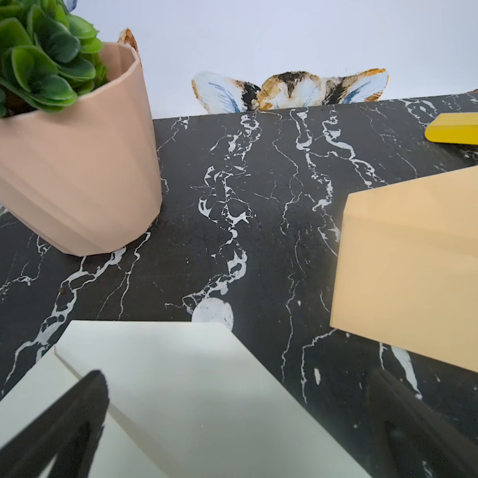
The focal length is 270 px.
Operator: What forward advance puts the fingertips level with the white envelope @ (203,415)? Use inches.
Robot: 1.1
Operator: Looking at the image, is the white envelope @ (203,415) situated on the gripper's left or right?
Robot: left
